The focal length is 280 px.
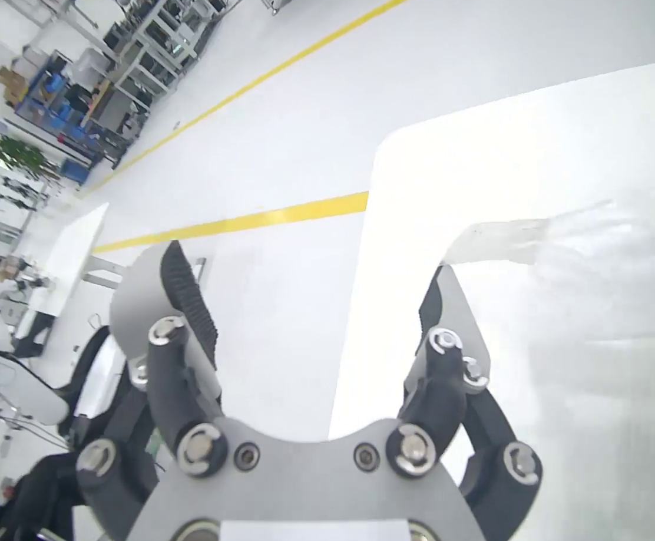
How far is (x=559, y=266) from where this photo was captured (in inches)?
11.65

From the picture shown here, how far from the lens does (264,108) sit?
6.734 ft

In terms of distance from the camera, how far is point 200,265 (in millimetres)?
1753

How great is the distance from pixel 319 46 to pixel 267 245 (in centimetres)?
156.7

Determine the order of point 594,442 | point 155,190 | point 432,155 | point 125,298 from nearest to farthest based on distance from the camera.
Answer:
1. point 125,298
2. point 594,442
3. point 432,155
4. point 155,190

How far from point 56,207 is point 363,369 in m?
7.484

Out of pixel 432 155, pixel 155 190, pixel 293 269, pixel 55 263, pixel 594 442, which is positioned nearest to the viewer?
pixel 594 442

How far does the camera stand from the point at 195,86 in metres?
3.233

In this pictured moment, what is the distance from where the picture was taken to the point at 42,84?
3.943 meters

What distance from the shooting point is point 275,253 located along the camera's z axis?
4.734 feet

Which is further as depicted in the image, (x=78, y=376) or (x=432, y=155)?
(x=78, y=376)

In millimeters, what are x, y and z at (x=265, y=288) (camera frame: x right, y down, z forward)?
(-310, 90, 1402)

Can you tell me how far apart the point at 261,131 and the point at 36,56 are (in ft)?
17.189

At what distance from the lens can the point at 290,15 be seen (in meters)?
2.434

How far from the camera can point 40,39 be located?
367.9 centimetres

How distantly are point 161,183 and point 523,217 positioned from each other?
3.181 metres

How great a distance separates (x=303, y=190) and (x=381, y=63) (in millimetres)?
830

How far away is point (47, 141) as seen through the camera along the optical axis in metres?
4.540

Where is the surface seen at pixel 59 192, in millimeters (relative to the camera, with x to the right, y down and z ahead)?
(-5496, -1590, 5155)

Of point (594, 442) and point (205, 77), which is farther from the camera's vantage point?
point (205, 77)

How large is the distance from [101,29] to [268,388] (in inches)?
243.67

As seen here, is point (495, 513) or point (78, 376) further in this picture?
point (78, 376)

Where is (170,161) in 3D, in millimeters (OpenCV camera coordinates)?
(-1652, -1143, 2790)
